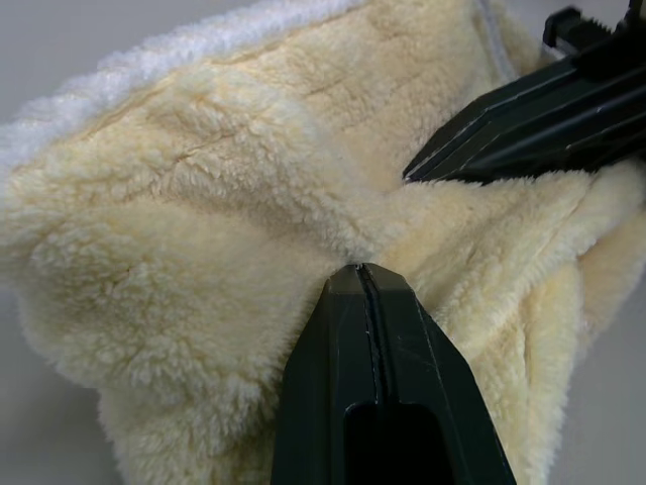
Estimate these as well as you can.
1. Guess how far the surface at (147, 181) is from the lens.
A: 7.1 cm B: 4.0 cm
A: 7.1 cm
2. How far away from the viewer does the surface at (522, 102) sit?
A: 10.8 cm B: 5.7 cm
A: 10.8 cm
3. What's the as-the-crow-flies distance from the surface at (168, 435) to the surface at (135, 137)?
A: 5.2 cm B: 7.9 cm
A: 5.2 cm
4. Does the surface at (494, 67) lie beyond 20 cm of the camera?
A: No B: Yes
A: No
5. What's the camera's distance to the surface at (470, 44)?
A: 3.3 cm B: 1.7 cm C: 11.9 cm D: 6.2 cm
C: 11.9 cm
